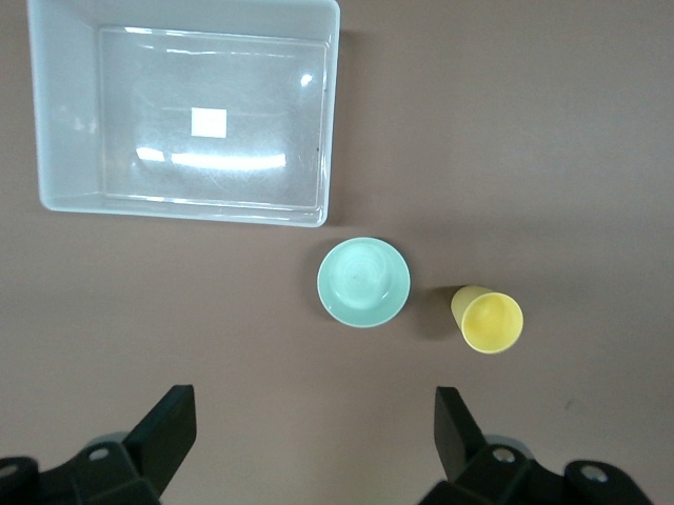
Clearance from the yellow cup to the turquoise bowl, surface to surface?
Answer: 6 cm.
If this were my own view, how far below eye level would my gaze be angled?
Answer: 81°.
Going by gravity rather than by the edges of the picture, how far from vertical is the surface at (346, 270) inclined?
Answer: 89°.
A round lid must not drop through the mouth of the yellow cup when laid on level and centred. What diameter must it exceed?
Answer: 7 cm.
